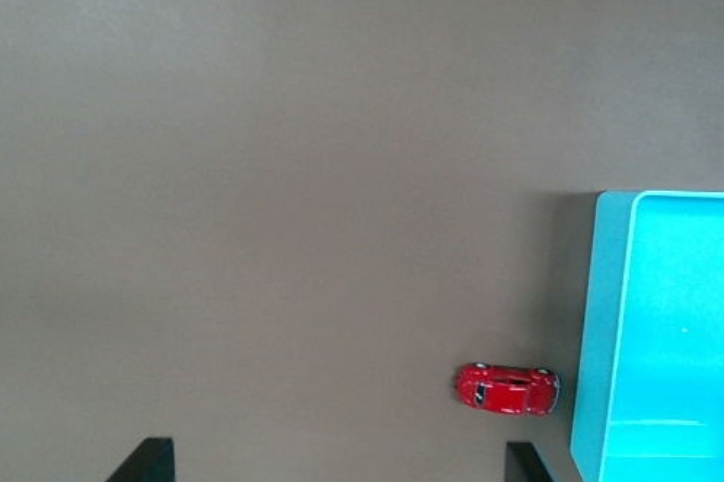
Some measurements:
Is there more horizontal room between the toy and the left edge of the photo than between it and the right edge?
1. no 2. yes
Answer: 2
With pixel x increasing to the right, is the image centre's x minus the toy's x-coordinate negative or positive?
1. positive 2. negative
Answer: 2
